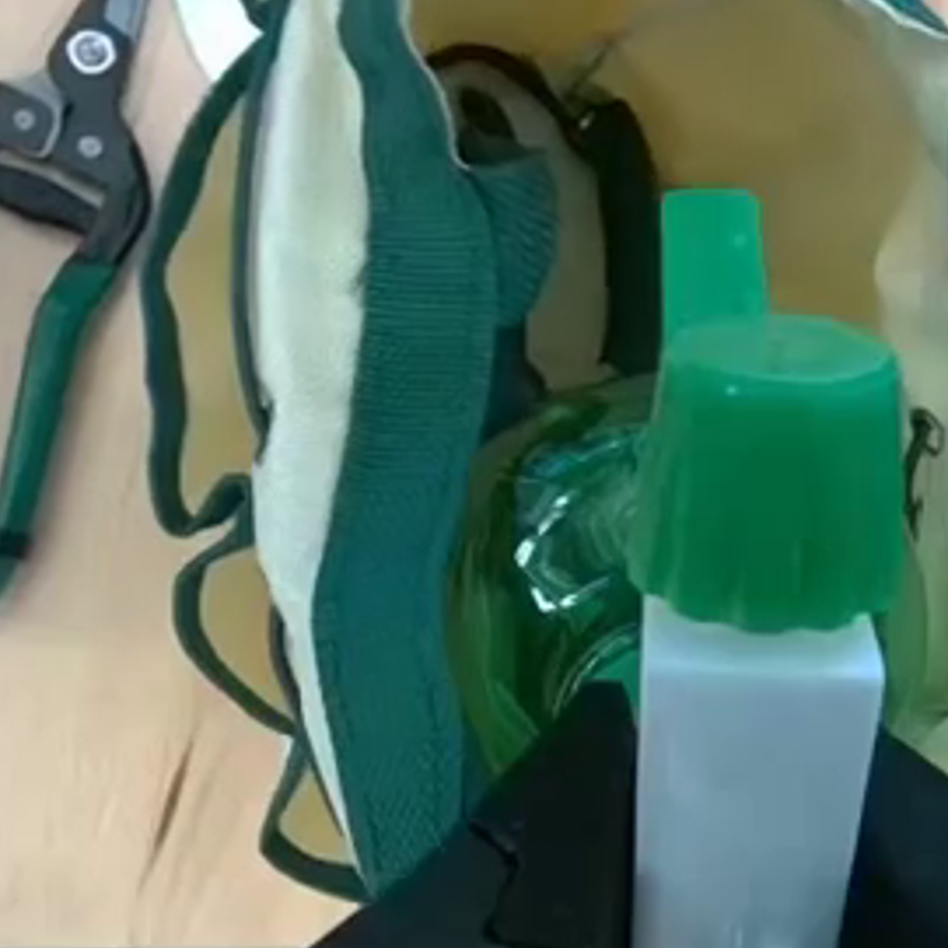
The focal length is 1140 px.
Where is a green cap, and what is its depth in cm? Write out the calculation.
Pixel: (771, 491)
Endpoints: (767, 320), (767, 631)
Size in the image = 631 − 320 = 311 px
Actual size ≈ 2.0 cm
Depth = focal length × actual size ÷ size in the image = 1140 × 2.0 ÷ 311 = 7.3 cm
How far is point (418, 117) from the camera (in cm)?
14.9
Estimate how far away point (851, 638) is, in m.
0.071
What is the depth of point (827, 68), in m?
0.179
